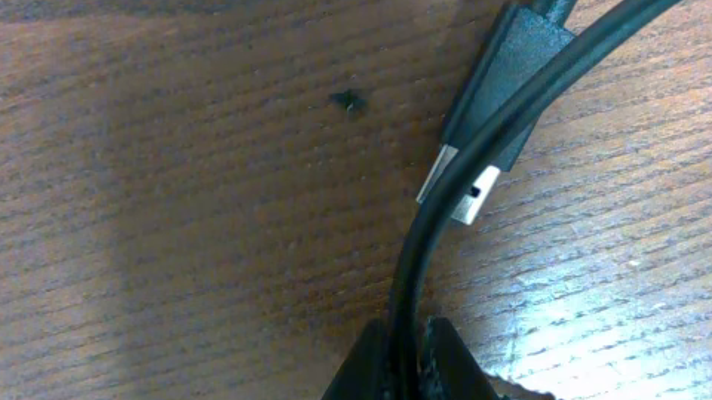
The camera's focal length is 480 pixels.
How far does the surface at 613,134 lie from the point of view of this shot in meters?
about 0.090 m
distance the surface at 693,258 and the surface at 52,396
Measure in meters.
about 0.133 m
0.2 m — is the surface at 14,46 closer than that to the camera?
yes
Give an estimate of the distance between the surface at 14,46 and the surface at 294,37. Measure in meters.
about 0.052 m
